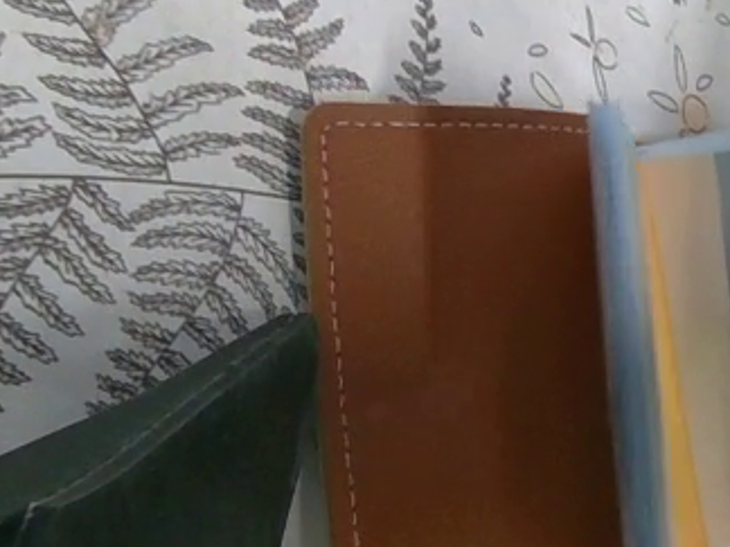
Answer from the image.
Camera-to-point at (48, 239) range? No need to be exact. Use a full sentence.
=> The point at (48, 239) has a depth from the camera of 14 centimeters.
Could you figure out which of the point at (546, 417) and the point at (77, 514) is farther away? Use a full sentence.
=> Of the two, the point at (546, 417) and the point at (77, 514), the farther is the point at (546, 417).
What distance separates the point at (449, 406) from the camera? No need to be exact. Use a full sentence.
=> Looking through the camera, the point at (449, 406) is about 16 centimeters away.
When you look at this photo, can you tell me which of the two, the point at (194, 232) or the point at (496, 120), is positioned farther away from the camera that took it? Use a full sentence.
=> Checking the point at (194, 232) against the point at (496, 120), the farther from the camera turns out to be the point at (496, 120).
